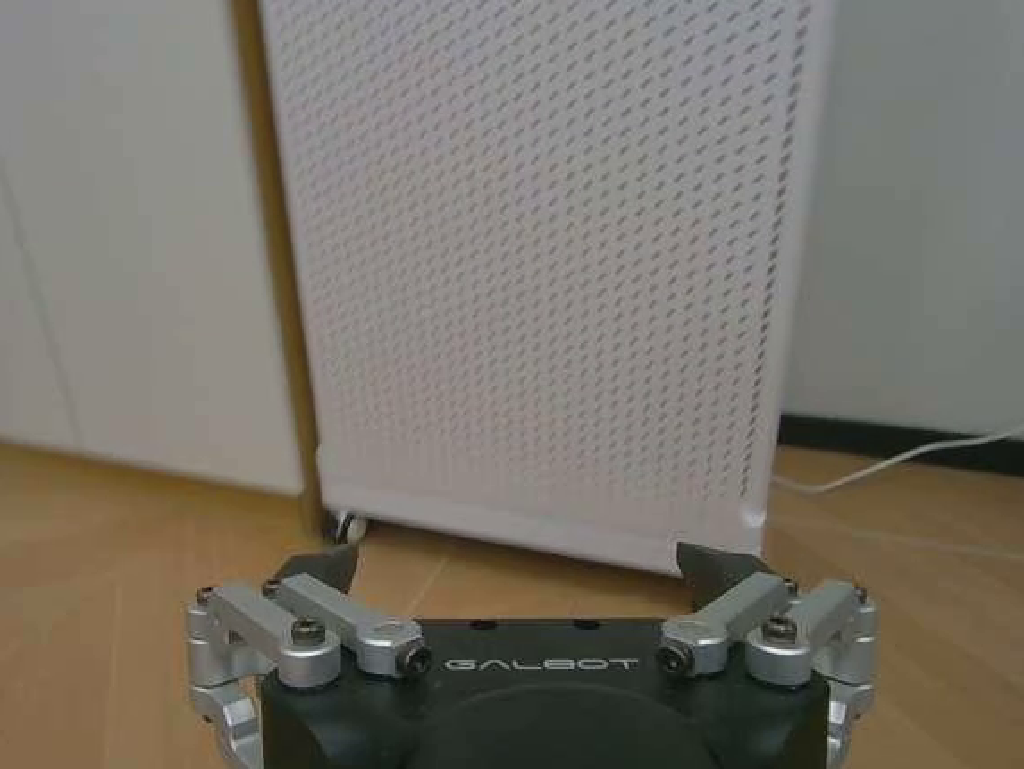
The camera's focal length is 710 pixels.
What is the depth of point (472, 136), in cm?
69.3
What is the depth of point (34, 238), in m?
0.95
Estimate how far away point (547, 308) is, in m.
0.73
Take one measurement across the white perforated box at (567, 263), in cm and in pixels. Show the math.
Real span ≈ 53.8 cm
Opposite edges: (297, 263), (797, 263)
Span in pixels = 797 − 297 = 500 px
